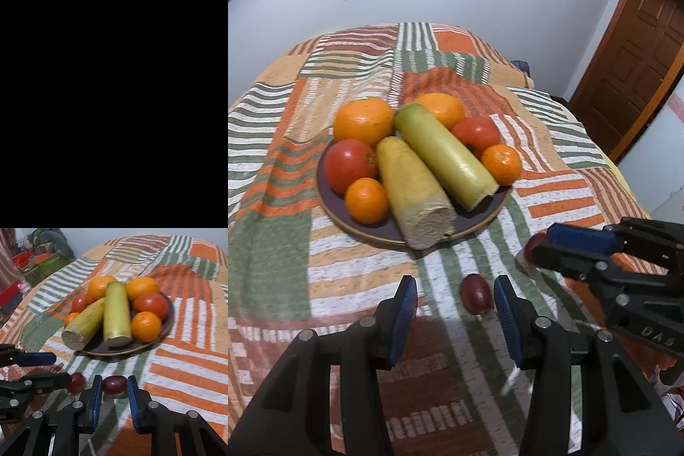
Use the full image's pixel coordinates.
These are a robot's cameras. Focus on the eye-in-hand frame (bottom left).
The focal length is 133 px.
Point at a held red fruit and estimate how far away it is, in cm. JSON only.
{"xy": [114, 385], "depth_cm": 11.9}
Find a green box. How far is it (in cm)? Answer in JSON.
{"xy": [42, 266], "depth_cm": 107.7}
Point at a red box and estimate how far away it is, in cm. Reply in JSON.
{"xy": [8, 298], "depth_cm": 73.4}
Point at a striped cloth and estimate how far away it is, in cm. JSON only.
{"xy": [192, 373], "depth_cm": 13.3}
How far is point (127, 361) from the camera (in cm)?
16.6
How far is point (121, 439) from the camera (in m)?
0.10
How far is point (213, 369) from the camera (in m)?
0.13
